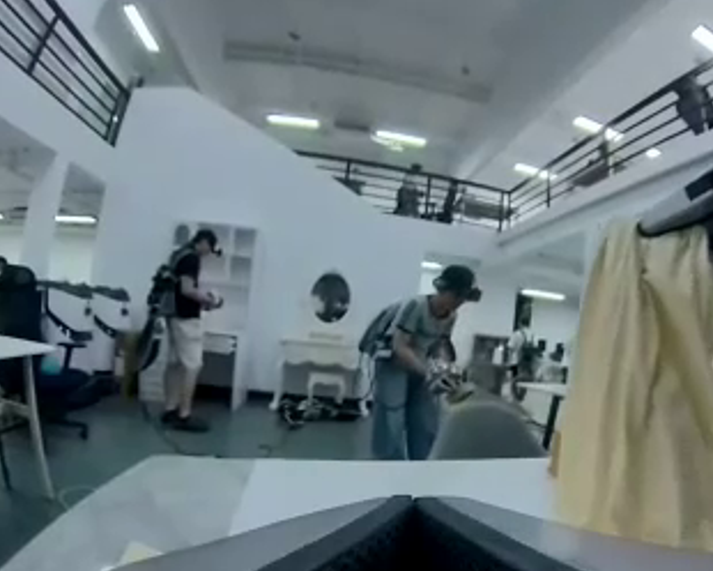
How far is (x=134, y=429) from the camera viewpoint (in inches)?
94.59

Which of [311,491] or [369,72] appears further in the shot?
[369,72]

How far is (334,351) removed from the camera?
3.640 meters

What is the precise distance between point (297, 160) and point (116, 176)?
2.279m

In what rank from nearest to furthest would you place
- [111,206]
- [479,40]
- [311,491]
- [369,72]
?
[311,491] < [111,206] < [479,40] < [369,72]

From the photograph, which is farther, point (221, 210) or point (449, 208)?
point (449, 208)

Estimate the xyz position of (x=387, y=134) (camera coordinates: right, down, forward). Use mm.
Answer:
(698, -3726, 8349)

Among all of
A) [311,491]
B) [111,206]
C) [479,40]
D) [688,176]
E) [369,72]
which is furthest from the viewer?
[369,72]

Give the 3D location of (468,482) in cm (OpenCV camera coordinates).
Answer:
(20.1, 36.6, 56.2)

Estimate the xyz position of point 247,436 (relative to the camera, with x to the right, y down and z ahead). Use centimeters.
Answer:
(-91.1, 119.7, 264.5)

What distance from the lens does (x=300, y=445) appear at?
8.410 feet

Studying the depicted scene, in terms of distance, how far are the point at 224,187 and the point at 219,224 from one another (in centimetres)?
45.7

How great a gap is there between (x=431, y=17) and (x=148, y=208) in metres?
5.092

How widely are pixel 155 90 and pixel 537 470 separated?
18.126 feet

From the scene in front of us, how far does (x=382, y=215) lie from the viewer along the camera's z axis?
4267 mm

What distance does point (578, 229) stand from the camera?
12.190ft

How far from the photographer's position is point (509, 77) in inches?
229.98

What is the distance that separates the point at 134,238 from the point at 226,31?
4667mm

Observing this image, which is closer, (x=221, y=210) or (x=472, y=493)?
(x=472, y=493)

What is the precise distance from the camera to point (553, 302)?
23.433 feet

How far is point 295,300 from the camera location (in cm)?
397.8

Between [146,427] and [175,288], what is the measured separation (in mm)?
1159

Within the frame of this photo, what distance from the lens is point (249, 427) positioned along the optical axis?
286.8 cm
